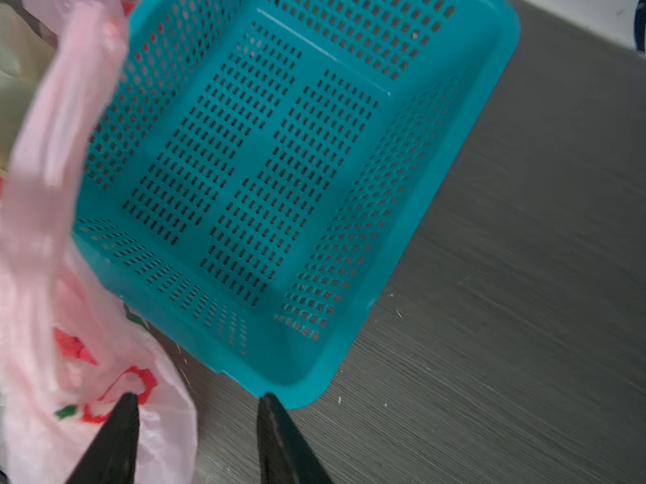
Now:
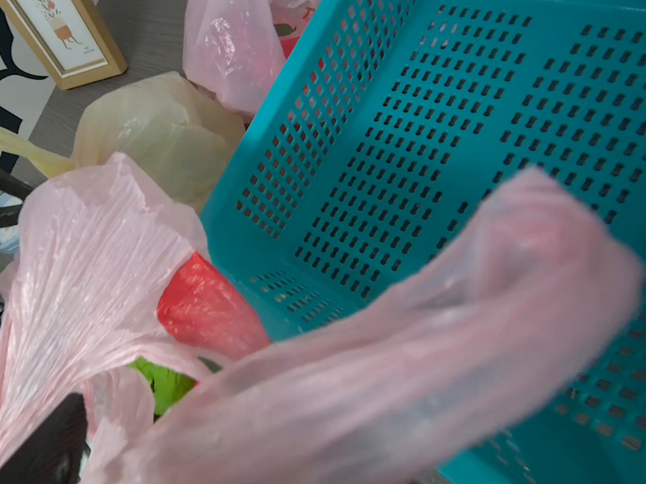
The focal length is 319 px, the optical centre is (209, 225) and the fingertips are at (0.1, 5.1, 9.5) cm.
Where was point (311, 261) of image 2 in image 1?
[135, 213]
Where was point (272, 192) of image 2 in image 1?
[101, 144]
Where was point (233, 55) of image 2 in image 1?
out of view
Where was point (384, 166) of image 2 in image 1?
[200, 141]
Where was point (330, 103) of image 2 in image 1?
[161, 75]
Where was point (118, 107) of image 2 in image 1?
out of view
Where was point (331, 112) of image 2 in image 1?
[162, 84]
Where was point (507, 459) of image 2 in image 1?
[235, 342]
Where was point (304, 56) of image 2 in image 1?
[140, 22]
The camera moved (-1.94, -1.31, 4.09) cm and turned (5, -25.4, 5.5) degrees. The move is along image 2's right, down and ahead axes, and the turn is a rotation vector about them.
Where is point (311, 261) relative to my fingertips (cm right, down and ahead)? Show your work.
Same point in image 1: (135, 213)
Lens distortion: small
Without the rotation = (135, 213) rotated by (-5, 25.4, -5.5) degrees = (279, 242)
Shift in x = 279 - 311 = -32 px
Pixels from centre = 279 - 209 = 70 px
Depth = (focal length × move right - pixels from centre × move ahead) / shift = (319 × (-1.94) - 70 × 4.09) / (-32) = (-618.86 - 286.3) / (-32) = -905.16 / (-32) = 28.3 cm
Right of the camera ≈ 9.1 cm
Down from the camera ≈ 3.0 cm
Offset = (right, down, depth) - fingertips = (9.1, 3.0, 28.3) - (0.1, 5.1, 9.5) = (9.0, -2.1, 18.8) cm
If I closed now, would that point be between the fingertips? no
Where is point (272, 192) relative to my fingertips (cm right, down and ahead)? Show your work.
Same point in image 1: (101, 144)
Lens distortion: small
Without the rotation = (101, 144) rotated by (-5, 25.4, -5.5) degrees = (241, 180)
Shift in x = 241 - 272 = -31 px
Pixels from centre = 241 - 209 = 32 px
Depth = (focal length × move right - pixels from centre × move ahead) / shift = (319 × (-1.94) - 32 × 4.09) / (-31) = (-618.86 - 130.88) / (-31) = -749.74 / (-31) = 24.2 cm
Right of the camera = (x - centre x) × depth / focal length = (272 - 209) × 24.2 / 319 = 4.8 cm
Down from the camera = (y - centre y) × depth / focal length = (192 - 225) × 24.2 / 319 = -2.5 cm
Offset = (right, down, depth) - fingertips = (4.8, -2.5, 24.2) - (0.1, 5.1, 9.5) = (4.7, -7.6, 14.7) cm
If I closed now, would that point be between the fingertips? no
